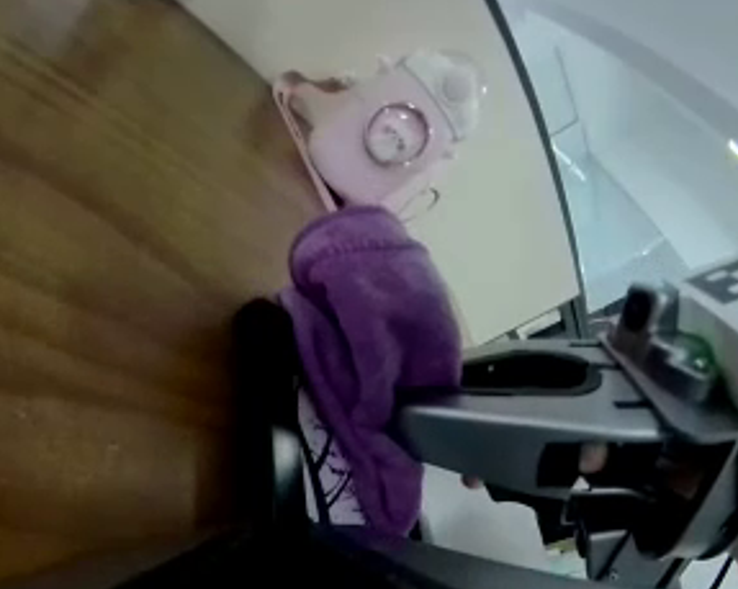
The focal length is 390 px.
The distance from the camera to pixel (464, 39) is 437 millimeters.
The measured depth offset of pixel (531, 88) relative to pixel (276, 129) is 174 millimeters.
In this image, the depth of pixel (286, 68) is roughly 406 millimeters.
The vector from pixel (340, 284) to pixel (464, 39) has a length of 439 millimeters.
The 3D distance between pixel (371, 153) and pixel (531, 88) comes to 324 millimeters.
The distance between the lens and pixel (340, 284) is 144 millimeters.
